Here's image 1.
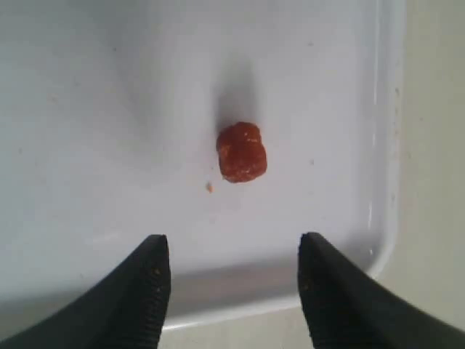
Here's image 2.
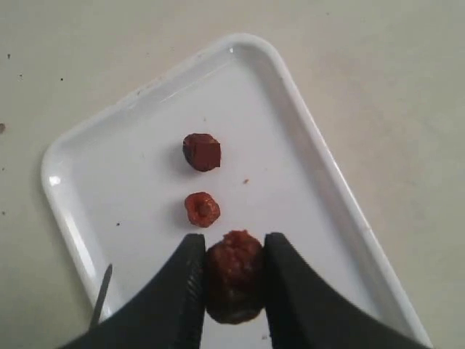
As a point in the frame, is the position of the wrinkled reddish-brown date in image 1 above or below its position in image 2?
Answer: above
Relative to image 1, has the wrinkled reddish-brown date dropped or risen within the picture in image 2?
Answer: dropped
